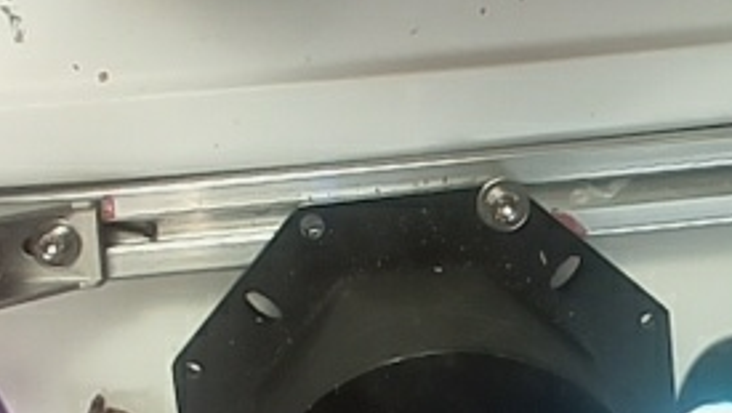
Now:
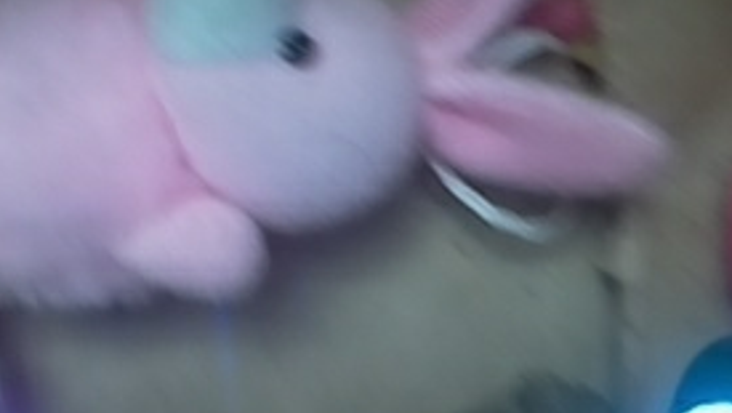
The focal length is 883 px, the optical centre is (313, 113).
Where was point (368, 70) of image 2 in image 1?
out of view
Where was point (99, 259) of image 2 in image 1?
out of view
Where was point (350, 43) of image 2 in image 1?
out of view
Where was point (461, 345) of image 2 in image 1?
out of view
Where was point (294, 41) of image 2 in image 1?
out of view
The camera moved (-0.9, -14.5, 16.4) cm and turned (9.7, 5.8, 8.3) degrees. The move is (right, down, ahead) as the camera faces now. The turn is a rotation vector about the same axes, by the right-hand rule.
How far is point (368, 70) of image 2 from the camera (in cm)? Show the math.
Same point in image 1: out of view, so can't triangulate
Depth by eye ~ 10.9 cm
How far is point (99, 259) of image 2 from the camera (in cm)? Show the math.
Same point in image 1: out of view, so can't triangulate
Depth by eye ~ 10.6 cm
